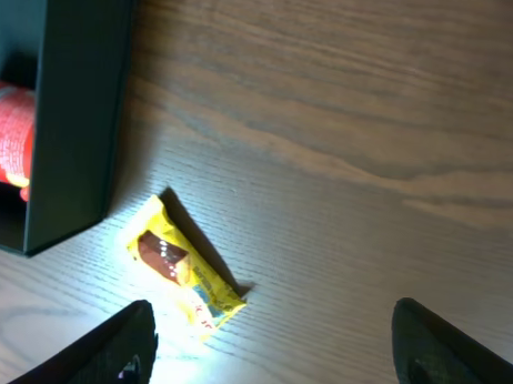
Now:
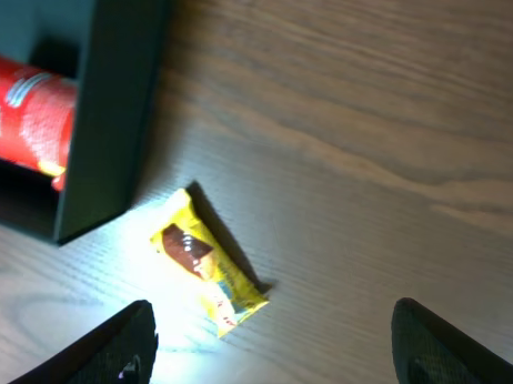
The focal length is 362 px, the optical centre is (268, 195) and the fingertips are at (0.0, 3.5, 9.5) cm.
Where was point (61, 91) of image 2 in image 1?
[25, 103]
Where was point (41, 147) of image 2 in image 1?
[6, 159]
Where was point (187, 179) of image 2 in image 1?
[160, 185]
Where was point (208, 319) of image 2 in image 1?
[188, 324]
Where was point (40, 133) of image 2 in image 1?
[5, 146]
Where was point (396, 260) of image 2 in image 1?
[372, 257]
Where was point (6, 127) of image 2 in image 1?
out of view
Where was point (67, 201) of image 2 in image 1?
[33, 211]
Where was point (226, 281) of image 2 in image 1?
[202, 285]
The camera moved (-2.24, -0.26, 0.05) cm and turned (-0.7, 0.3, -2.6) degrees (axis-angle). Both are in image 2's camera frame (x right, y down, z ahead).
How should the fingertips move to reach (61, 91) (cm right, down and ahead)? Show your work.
Same point in image 1: (25, 103)
Lens distortion: small
Without the rotation = (25, 103) rotated by (0.7, -0.3, 2.6) degrees = (26, 87)
Disparity in x = 26 − 61 = -35 px
Pixels from centre = 26 − 268 = -242 px
Depth = (focal length × move right − pixels from centre × move ahead) ÷ disparity = (362 × (-2.24) − (-242) × 0.05) ÷ (-35) = (-810.88 − (-12.1)) ÷ (-35) = -798.78 ÷ (-35) = 22.8 cm
Right of the camera ≈ -13.2 cm
Down from the camera ≈ -6.7 cm
Offset = (right, down, depth) − fingertips = (-13.2, -6.7, 22.8) − (0.0, 3.5, 9.5) = (-13.2, -10.2, 13.3) cm
Is that point where the fingertips would close? no
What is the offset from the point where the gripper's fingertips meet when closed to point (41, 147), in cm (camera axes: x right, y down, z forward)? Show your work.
Same point in image 1: (6, 159)
Lens distortion: small
Without the rotation = (6, 159) rotated by (0.7, -0.3, 2.6) degrees = (5, 142)
Disparity in x = 5 − 41 = -36 px
Pixels from centre = 5 − 268 = -263 px
Depth = (focal length × move right − pixels from centre × move ahead) ÷ disparity = (362 × (-2.24) − (-263) × 0.05) ÷ (-36) = (-810.88 − (-13.15)) ÷ (-36) = -797.73 ÷ (-36) = 22.2 cm
Right of the camera ≈ -14.1 cm
Down from the camera ≈ -3.0 cm
Offset = (right, down, depth) − fingertips = (-14.1, -3.0, 22.2) − (0.0, 3.5, 9.5) = (-14.1, -6.5, 12.7) cm
Is that point where the fingertips would close? no
